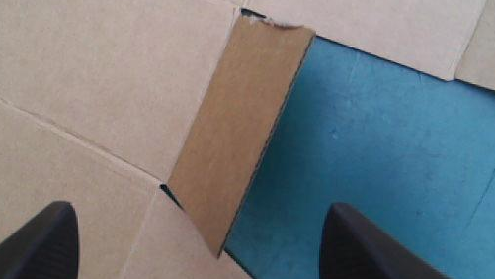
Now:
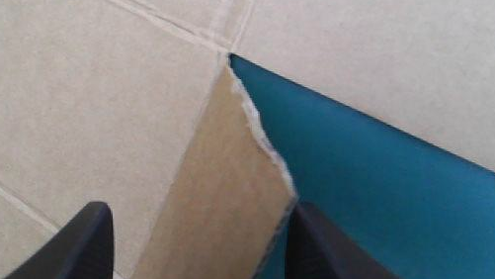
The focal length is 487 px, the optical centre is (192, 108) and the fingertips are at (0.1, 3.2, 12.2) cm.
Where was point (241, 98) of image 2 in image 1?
[260, 20]
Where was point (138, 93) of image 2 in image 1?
[173, 42]
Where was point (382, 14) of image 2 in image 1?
out of view
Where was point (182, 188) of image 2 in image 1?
[211, 100]
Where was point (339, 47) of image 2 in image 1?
out of view
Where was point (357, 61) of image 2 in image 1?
[328, 7]
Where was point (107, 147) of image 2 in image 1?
[147, 84]
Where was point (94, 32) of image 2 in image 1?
[137, 0]
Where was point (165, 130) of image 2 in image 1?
[194, 66]
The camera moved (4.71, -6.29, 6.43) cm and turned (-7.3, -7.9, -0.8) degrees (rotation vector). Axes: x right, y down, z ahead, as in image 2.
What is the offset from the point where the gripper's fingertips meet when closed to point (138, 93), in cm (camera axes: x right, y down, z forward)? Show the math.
In image 1: (173, 42)
Lens distortion: small
Corrected for the turn = (173, 42) rotated by (7.3, 7.9, 0.8) degrees = (242, -23)
Disparity in y = -23 − 93 = -116 px
Pixels from centre = -23 − 108 = -131 px
Depth = (focal length × move down − pixels from centre × move ahead) ÷ disparity = (487 × (-6.29) − (-131) × 6.43) ÷ (-116) = (-3063.23 − (-842.33)) ÷ (-116) = -2220.9 ÷ (-116) = 19.1 cm
Right of the camera = (x − centre x) × depth ÷ focal length = (138 − 192) × 19.1 ÷ 487 = -2.1 cm
Down from the camera = (y − centre y) × depth ÷ focal length = (93 − 108) × 19.1 ÷ 487 = -0.6 cm
Offset = (right, down, depth) − fingertips = (-2.1, -0.6, 19.1) − (0.1, 3.2, 12.2) = (-2.2, -3.8, 6.9) cm
Would closing now pinch that exact spot? no
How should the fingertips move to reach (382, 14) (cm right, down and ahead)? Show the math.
In image 1: out of view, so can't triangulate
Depth ≈ 15.3 cm
Right of the camera = (x − centre x) × depth ÷ focal length = (382 − 192) × 15.3 ÷ 487 = 6.0 cm
Down from the camera = (y − centre y) × depth ÷ focal length = (14 − 108) × 15.3 ÷ 487 = -3.0 cm
Offset = (right, down, depth) − fingertips = (6.0, -3.0, 15.3) − (0.1, 3.2, 12.2) = (5.9, -6.2, 3.1) cm
Would closing now pinch that exact spot? no
